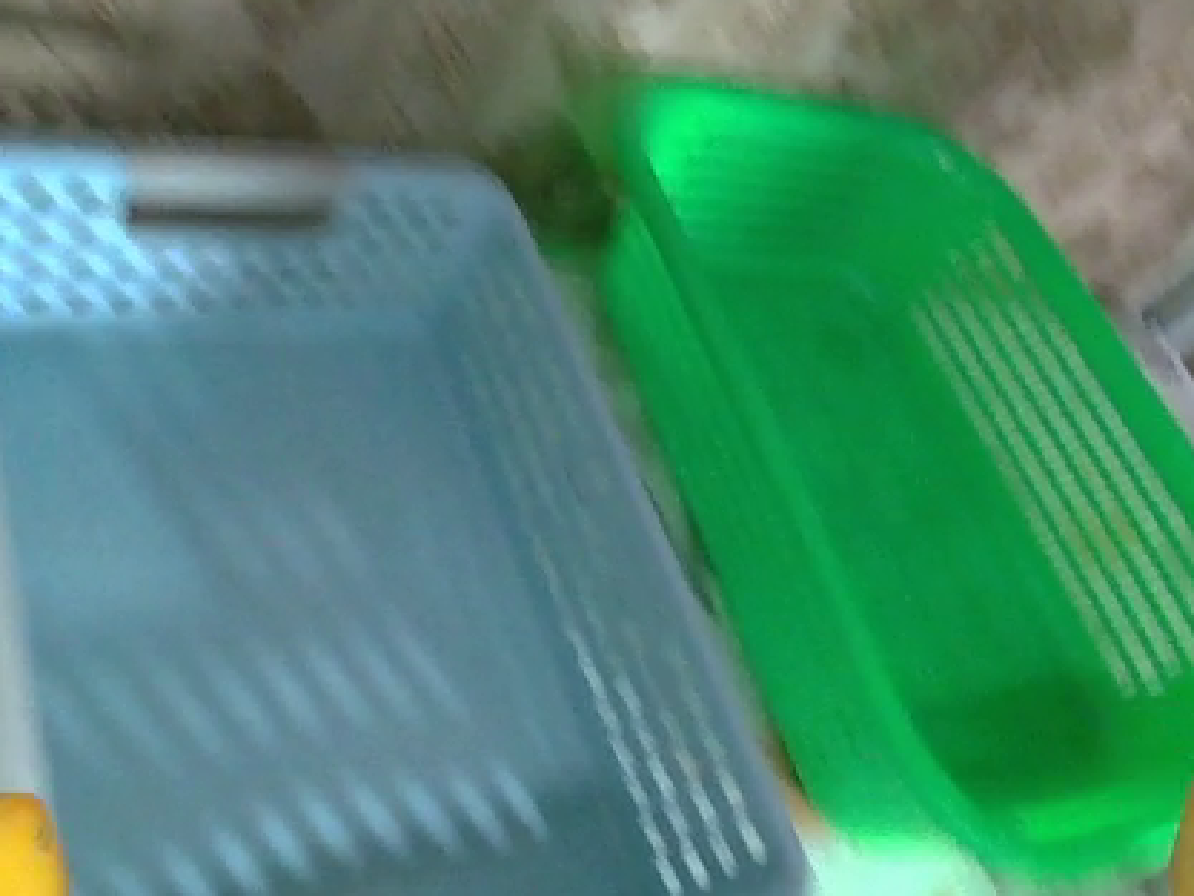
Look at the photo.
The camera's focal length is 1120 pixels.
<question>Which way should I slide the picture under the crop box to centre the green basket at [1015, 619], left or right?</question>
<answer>left</answer>
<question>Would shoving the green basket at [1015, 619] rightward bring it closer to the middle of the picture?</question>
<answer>no</answer>
